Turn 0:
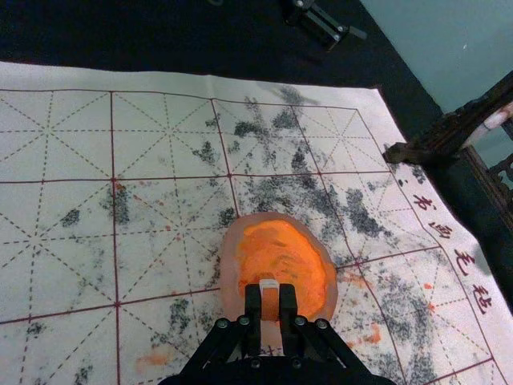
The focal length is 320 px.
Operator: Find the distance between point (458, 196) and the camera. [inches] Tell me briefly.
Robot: 14.6 in.
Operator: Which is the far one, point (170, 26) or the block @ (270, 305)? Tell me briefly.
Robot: Point (170, 26) is further away.
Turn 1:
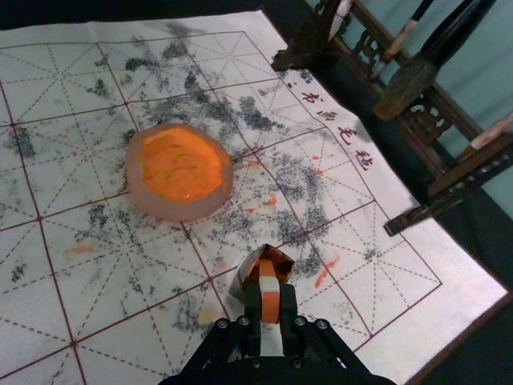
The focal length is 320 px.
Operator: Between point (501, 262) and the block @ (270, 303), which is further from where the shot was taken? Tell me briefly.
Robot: Point (501, 262) is the more distant one.
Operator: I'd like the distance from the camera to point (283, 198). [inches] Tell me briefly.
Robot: I'd say 11.9 in.
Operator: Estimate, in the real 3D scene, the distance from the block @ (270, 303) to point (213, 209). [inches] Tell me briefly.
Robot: Straight line: 5.4 in.
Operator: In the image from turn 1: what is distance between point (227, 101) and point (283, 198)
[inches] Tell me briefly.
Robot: roughly 5.4 in
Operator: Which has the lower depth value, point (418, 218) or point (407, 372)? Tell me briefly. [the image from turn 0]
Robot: Point (407, 372) is closest.
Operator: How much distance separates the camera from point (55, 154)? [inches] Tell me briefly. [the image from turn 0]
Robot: 9.9 in or so.
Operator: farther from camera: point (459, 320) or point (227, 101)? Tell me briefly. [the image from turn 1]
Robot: Point (227, 101) lies farther out.
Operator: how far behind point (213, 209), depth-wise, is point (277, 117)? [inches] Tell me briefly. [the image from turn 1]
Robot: 3.7 in behind.
